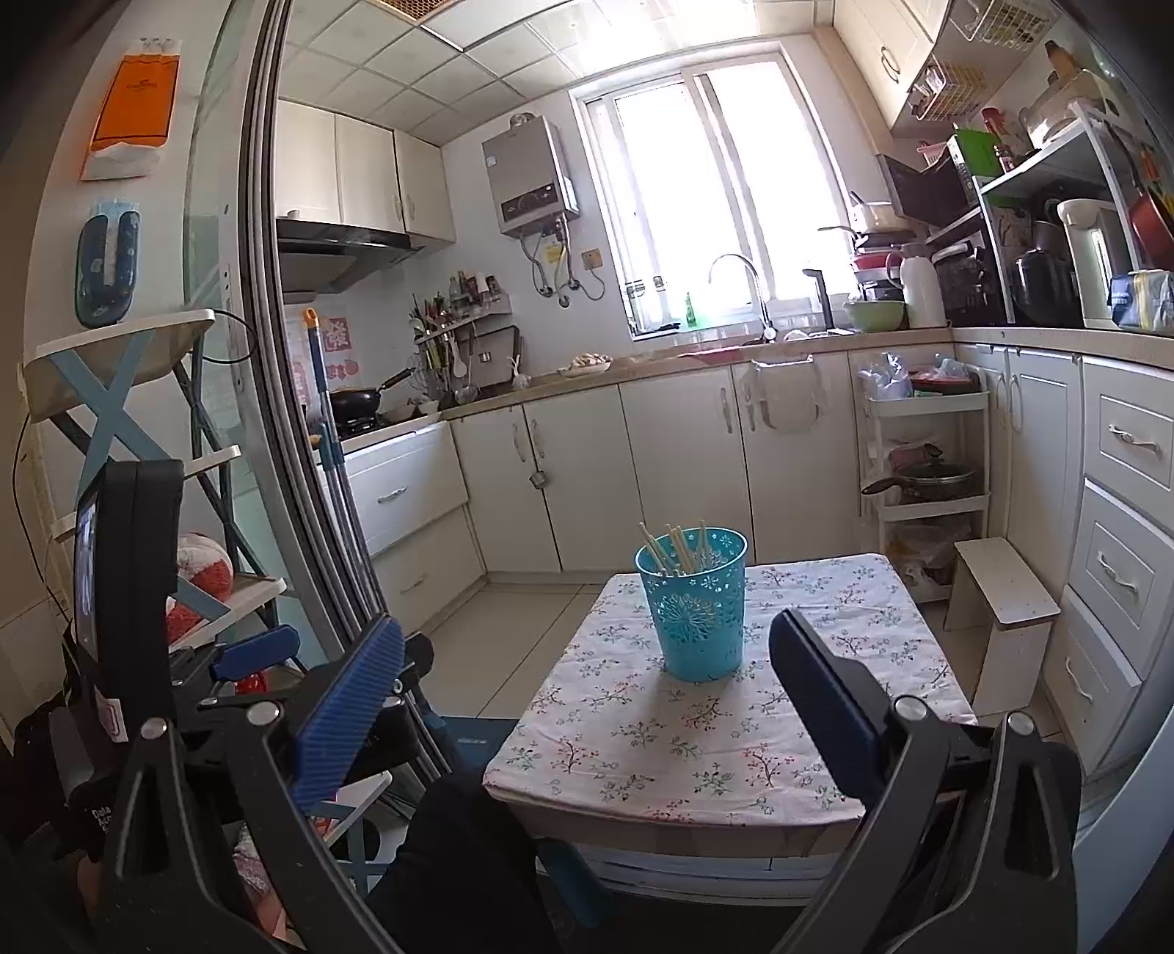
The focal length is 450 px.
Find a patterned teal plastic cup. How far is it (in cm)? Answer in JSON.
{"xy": [698, 610], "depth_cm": 46.5}
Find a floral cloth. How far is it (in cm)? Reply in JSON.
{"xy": [613, 740], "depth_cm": 43.6}
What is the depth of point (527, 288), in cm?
196.1
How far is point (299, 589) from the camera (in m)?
0.548
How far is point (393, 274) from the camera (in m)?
2.058
